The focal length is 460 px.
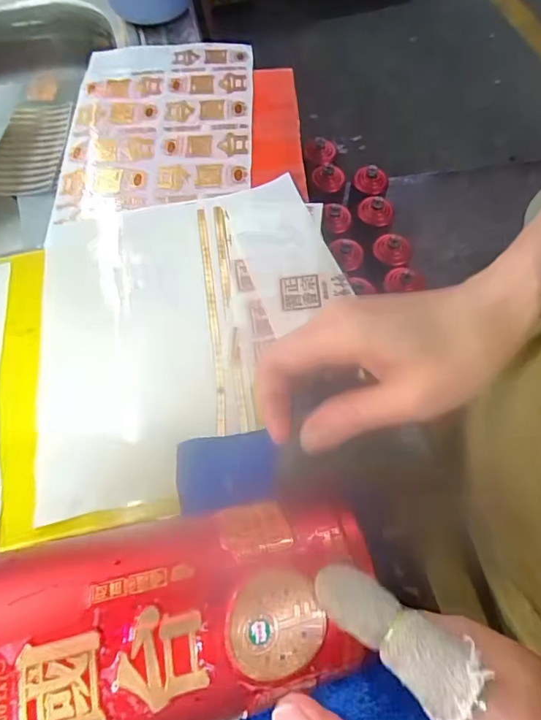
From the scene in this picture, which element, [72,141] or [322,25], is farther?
[322,25]

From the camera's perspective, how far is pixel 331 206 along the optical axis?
37.93 inches

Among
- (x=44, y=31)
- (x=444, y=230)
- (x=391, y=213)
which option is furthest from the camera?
(x=444, y=230)

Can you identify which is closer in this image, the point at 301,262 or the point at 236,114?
the point at 301,262

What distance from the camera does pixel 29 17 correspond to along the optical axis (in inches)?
24.15

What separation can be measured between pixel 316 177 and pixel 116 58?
58.5 centimetres

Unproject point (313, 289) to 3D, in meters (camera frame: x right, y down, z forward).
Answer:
(0.037, -0.059, 0.372)

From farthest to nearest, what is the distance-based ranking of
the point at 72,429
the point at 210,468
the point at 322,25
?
the point at 322,25 → the point at 72,429 → the point at 210,468

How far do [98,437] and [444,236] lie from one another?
108.6 cm

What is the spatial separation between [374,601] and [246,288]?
0.25 m

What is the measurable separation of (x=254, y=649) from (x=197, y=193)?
36.7 cm

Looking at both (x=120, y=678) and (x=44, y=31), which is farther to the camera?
(x=44, y=31)

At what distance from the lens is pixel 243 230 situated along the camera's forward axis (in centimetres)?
39.9

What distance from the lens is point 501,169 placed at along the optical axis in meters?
1.25

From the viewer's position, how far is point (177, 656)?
18.3cm

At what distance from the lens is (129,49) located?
543mm

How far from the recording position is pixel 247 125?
46.6 cm

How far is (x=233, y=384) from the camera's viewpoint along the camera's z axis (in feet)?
1.15

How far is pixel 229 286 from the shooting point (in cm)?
38.0

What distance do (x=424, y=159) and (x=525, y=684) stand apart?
173.7 cm

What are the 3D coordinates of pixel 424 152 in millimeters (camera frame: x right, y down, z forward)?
(569, -769, 1613)

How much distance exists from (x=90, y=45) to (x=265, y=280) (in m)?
0.49

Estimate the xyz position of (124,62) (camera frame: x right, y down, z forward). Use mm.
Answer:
(-173, -359, 537)
